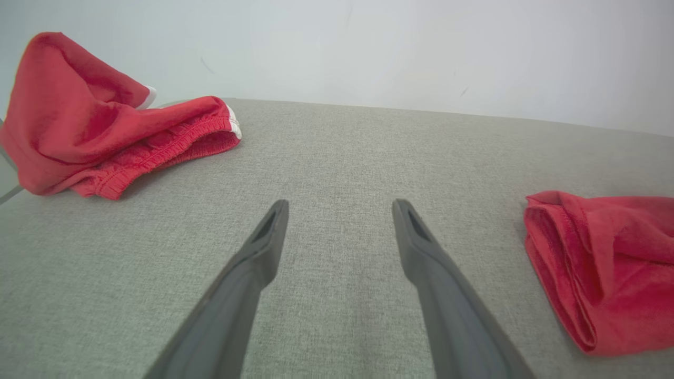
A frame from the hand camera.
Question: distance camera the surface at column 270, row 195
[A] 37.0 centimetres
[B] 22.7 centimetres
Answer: [B] 22.7 centimetres

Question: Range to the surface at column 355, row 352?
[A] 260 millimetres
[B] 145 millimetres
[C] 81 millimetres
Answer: [B] 145 millimetres

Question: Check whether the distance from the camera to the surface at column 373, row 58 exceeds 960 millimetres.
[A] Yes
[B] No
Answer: [B] No

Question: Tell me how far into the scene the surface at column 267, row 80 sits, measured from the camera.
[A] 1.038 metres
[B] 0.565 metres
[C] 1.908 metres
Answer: [B] 0.565 metres

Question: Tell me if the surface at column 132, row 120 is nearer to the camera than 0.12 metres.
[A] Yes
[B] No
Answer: [B] No

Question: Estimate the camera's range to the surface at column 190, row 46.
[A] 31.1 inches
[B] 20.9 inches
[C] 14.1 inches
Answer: [B] 20.9 inches

